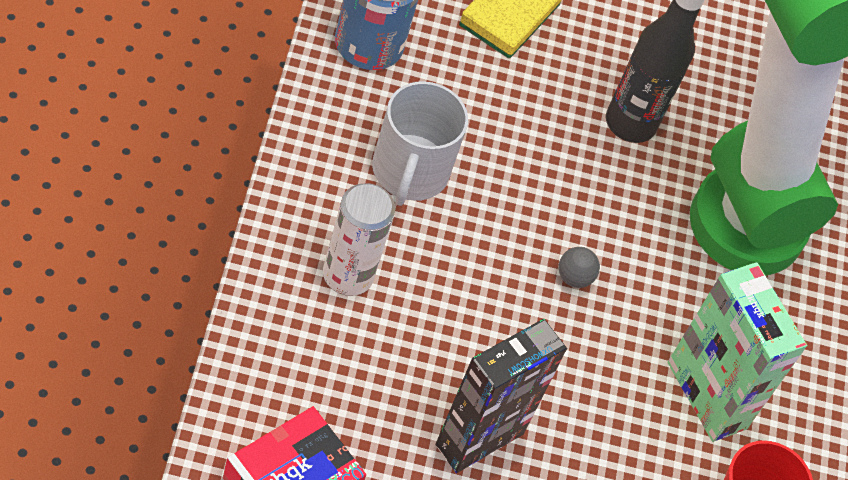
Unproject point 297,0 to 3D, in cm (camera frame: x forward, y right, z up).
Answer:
(300.7, -19.8, 37.4)

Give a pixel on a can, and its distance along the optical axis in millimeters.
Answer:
[358, 239], 1851 millimeters

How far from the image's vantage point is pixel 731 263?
6.672 feet

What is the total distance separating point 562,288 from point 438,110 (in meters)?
0.23

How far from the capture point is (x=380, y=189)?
6.093 ft

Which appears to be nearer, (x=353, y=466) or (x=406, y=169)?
(x=353, y=466)

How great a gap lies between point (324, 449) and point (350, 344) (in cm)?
15.1

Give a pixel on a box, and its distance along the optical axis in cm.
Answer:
[500,395], 173.8 cm

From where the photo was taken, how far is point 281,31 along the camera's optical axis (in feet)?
9.74

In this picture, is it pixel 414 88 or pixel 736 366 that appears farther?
pixel 414 88

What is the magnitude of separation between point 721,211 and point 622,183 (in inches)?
4.44

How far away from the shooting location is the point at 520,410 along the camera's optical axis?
71.61 inches

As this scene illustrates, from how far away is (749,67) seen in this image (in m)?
2.20

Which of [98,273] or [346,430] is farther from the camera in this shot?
[98,273]

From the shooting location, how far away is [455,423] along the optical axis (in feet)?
5.95

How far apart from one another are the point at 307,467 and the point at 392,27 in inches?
20.03

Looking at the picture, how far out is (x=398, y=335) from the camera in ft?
6.33

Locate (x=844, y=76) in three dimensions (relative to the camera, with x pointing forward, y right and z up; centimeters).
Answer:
(222.2, 48.6, 18.9)

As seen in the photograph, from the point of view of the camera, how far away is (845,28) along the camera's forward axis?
1670 mm
